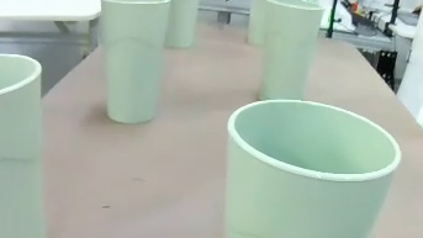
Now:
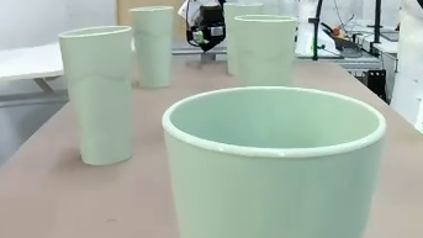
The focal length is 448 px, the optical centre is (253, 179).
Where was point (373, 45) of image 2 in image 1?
[388, 25]
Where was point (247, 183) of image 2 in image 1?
[292, 193]
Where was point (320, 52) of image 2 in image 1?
[335, 25]
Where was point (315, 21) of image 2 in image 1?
out of view
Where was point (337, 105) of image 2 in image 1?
[361, 127]
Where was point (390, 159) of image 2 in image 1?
hidden
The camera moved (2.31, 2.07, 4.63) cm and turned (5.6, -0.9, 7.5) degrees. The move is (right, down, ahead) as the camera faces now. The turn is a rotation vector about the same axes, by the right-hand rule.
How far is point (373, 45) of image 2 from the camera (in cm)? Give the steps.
In image 1: (388, 25)
Lens distortion: too large to triangulate
Estimated depth ≈ 226.8 cm
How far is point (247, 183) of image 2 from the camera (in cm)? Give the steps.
In image 1: (292, 193)
Lens distortion: small
Corrected for the turn = (292, 193) rotated by (-5.6, 0.9, -7.5) degrees = (304, 231)
Parallax in x = 304 − 247 = 57 px
Pixels from centre = 304 − 253 = 51 px
Depth = (focal length × move right − pixels from centre × move ahead) / parallax = (448 × 2.31 − 51 × 4.63) / 57 = (1034.88 − 236.13) / 57 = 798.75 / 57 = 14.0 cm
